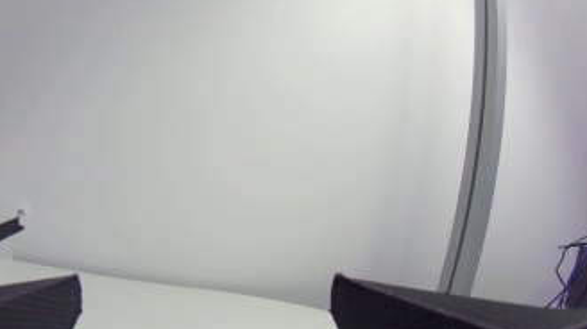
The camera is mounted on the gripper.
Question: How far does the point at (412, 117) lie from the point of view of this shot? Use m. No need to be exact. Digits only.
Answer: 0.93

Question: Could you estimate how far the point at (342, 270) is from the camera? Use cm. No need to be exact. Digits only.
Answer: 90

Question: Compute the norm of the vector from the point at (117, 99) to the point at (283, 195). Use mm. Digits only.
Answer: 388

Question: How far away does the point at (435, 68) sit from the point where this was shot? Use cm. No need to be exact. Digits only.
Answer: 94

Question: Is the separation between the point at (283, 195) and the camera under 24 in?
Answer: No.

